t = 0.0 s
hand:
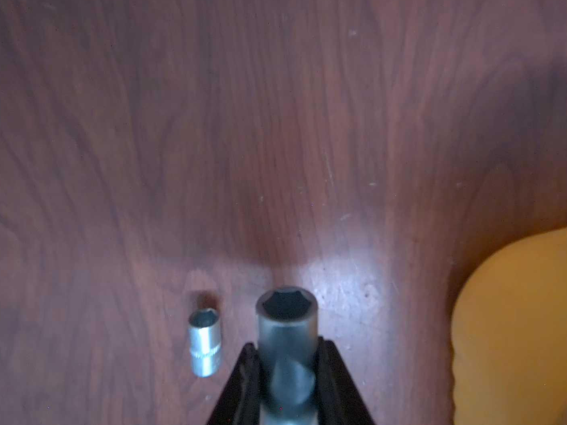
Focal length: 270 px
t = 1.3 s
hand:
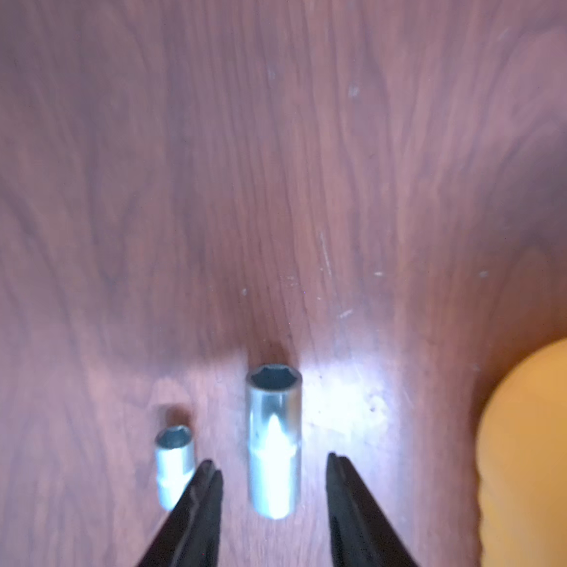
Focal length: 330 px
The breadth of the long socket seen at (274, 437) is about 1.9 centimetres.
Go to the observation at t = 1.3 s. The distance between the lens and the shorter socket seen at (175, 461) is 11.8 centimetres.
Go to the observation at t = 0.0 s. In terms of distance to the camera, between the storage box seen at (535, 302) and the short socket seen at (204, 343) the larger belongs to the short socket.
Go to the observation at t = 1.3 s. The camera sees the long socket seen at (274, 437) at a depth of 11.1 centimetres.
